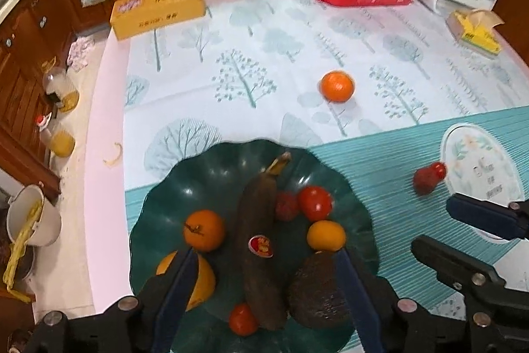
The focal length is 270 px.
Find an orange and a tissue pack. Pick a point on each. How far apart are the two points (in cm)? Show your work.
Orange: pixel (336, 85), depth ≈ 32.9 cm
Tissue pack: pixel (474, 29), depth ≈ 43.1 cm
Offset across the image ≈ 48.0 cm
Depth offset = 43.1 − 32.9 = 10.2 cm
Distance = √(offset across the image² + depth offset²) = √(48.0² + 10.2²) = 49.1 cm
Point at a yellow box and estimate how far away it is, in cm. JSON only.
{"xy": [160, 10], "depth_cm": 40.1}
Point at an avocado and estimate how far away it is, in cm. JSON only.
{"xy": [314, 293], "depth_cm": 19.9}
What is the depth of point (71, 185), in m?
1.073
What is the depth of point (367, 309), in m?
0.079
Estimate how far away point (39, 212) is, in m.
0.875
